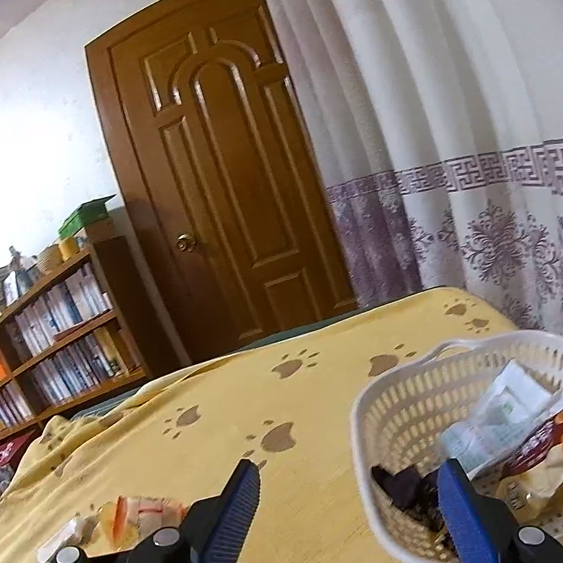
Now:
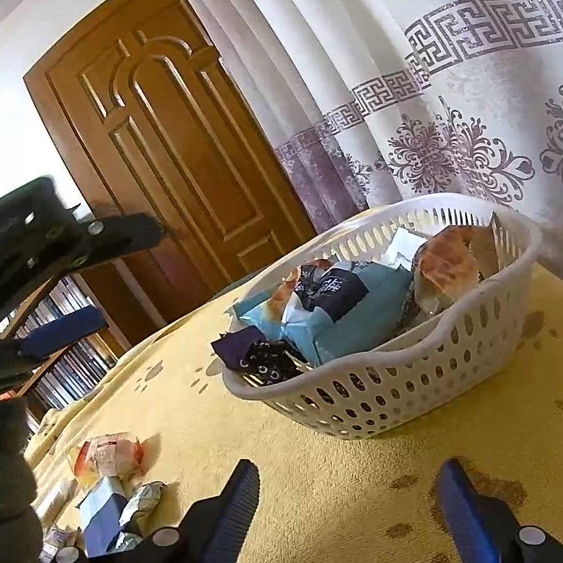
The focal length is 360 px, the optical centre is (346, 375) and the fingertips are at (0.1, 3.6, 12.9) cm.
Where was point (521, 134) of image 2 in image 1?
out of view
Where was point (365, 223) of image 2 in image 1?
[480, 345]
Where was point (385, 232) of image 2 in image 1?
[496, 360]
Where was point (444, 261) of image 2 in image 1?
out of view
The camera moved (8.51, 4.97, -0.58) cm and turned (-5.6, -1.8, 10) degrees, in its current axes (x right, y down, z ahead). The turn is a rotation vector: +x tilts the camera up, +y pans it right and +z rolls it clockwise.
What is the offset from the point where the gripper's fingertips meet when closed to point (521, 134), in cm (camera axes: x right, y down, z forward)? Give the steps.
In image 1: out of view, so can't triangulate
Depth ≈ 19.9 cm
Right of the camera ≈ 13.1 cm
Down from the camera ≈ -18.0 cm
From the fingertips = (right, down, depth) - fingertips = (13.1, -18.0, 19.9) - (0.1, 3.6, 12.9) = (13.0, -21.6, 7.0) cm
Between the fingers? no
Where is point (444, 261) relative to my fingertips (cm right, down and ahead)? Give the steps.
In image 1: out of view, so can't triangulate
Depth ≈ 15.1 cm
Right of the camera ≈ 4.4 cm
Down from the camera ≈ -5.1 cm
From the fingertips = (right, down, depth) - fingertips = (4.4, -5.1, 15.1) - (0.1, 3.6, 12.9) = (4.3, -8.7, 2.2) cm
Between the fingers? no
